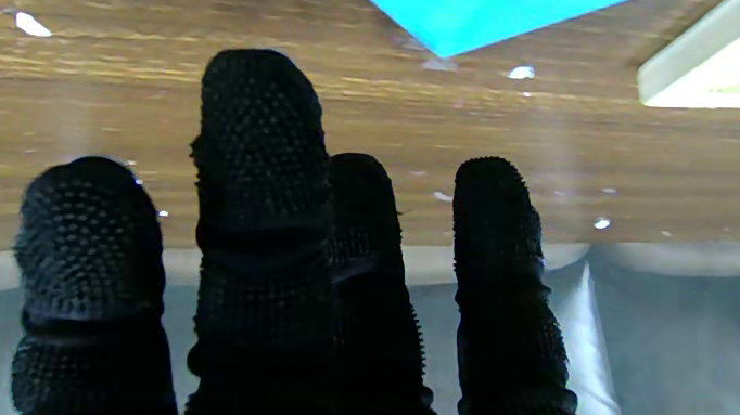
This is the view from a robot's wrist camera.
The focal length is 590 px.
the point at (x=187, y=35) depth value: 14.3 centimeters
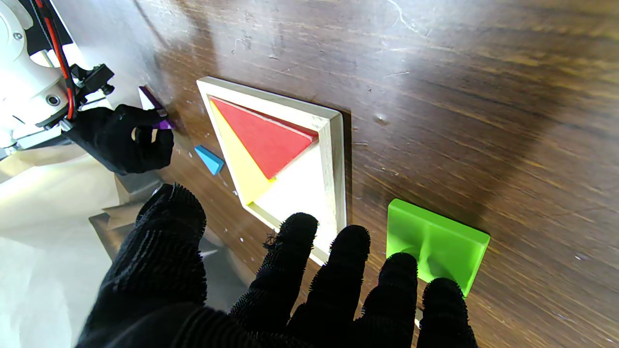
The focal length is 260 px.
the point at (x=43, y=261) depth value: 67.7 centimeters
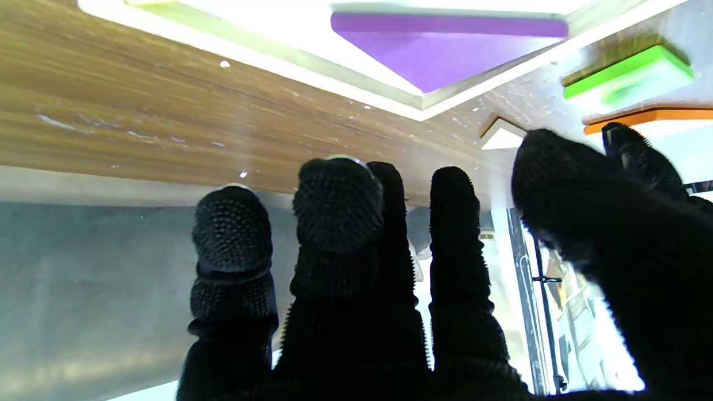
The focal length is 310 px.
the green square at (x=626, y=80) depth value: 16.3 centimeters
